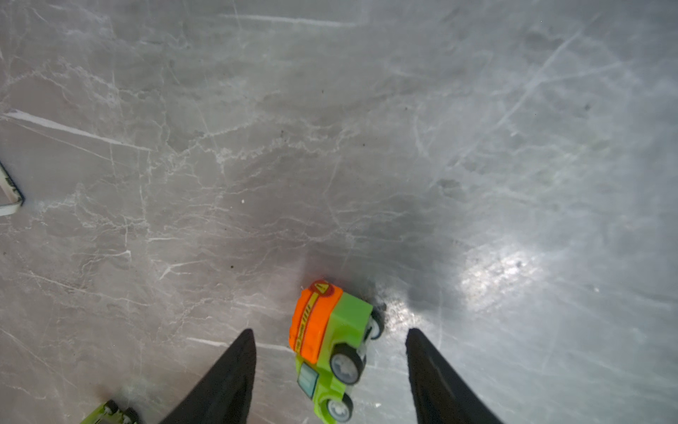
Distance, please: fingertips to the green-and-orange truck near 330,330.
0.4 cm.
